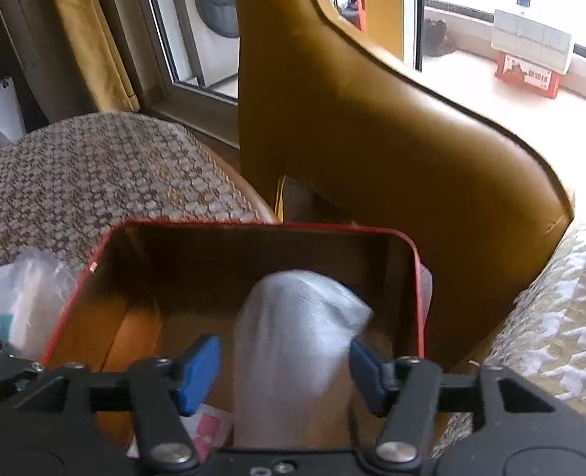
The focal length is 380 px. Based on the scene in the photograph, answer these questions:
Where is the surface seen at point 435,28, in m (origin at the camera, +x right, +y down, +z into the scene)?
(0.778, -1.150, 1.755)

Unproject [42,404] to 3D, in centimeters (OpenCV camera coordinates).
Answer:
(-6.0, 3.9, 7.0)

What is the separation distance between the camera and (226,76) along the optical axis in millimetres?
1725

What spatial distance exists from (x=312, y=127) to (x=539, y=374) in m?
0.47

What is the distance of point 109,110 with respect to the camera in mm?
1450

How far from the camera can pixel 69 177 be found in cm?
39.1

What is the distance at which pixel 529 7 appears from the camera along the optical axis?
147.2 cm

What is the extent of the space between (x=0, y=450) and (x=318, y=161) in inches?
23.20

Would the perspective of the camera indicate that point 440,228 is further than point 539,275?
Yes

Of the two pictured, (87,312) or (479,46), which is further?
(479,46)

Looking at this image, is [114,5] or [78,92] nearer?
[114,5]

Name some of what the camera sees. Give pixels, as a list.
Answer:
- white mesh gauze roll [293,345]

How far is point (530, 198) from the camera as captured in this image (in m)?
0.40

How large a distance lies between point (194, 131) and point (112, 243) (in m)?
1.25

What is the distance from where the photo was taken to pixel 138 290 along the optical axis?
238 millimetres

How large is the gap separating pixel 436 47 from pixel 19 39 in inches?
81.62

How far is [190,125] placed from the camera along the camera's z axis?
1.38m

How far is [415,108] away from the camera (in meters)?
0.47
